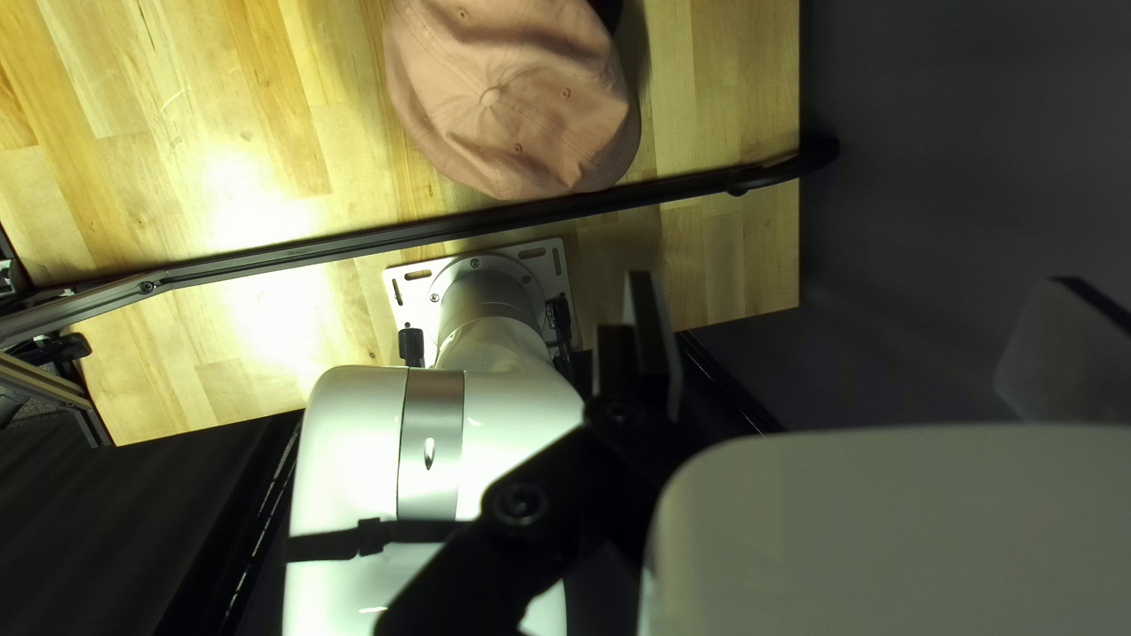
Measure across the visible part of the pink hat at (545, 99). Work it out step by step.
Physical span ≈ 18.7 cm
Endpoints: (391, 99), (631, 99)
Apparent span = 631 - 391 = 240 px
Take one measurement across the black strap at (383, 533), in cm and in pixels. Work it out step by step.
Physical span ≈ 9.6 cm
Endpoints: (286, 552), (453, 521)
Apparent span = sqrt((453 - 286)^2 + (552 - 521)^2) = 170 px
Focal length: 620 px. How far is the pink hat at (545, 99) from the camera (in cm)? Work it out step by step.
Depth = focal length * physical span / apparent span = 620 * 18.7 / 240 = 48.3 cm
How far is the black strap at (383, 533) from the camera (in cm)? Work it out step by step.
Depth = focal length * physical span / apparent span = 620 * 9.6 / 170 = 35.0 cm
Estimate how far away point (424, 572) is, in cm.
8.7
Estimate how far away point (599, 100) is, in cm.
49.4
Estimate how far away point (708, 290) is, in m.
0.71
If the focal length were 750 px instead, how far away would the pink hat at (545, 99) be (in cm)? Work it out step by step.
Depth = focal length * physical span / apparent span = 750 * 18.7 / 240 = 58.4 cm
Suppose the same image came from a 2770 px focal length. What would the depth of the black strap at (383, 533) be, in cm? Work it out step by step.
Depth = focal length * physical span / apparent span = 2770 * 9.6 / 170 = 156.4 cm
